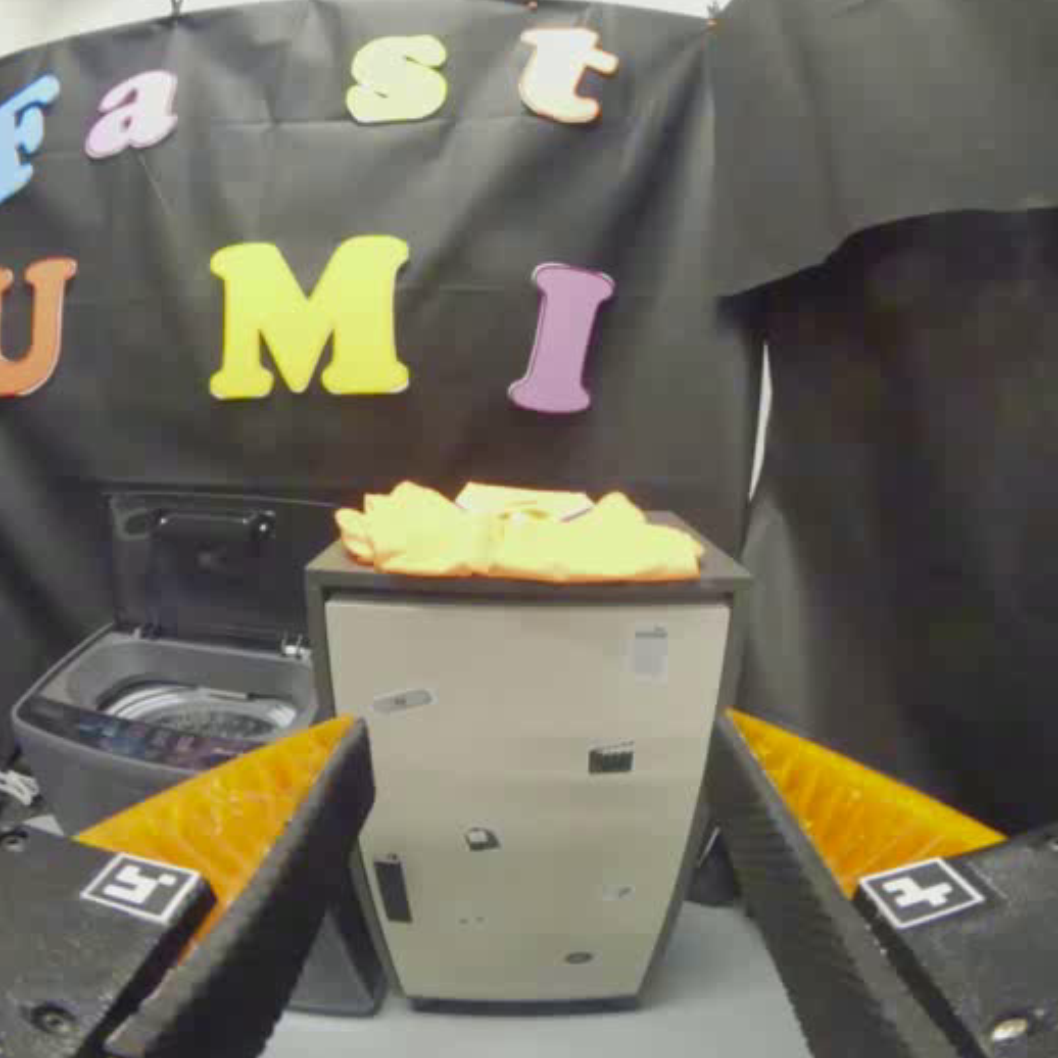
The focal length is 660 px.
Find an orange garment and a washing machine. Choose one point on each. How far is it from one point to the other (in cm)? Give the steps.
Orange garment: at (415, 534), depth ≈ 57.1 cm
Washing machine: at (186, 687), depth ≈ 78.6 cm
Gap across the image ≈ 50.1 cm
Depth gap = 78.6 - 57.1 = 21.5 cm
Total distance = √(gap across the image² + depth gap²) = √(50.1² + 21.5²) = 54.5 cm
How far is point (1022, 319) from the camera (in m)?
0.522
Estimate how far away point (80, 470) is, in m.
1.032
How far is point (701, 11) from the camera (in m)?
1.042
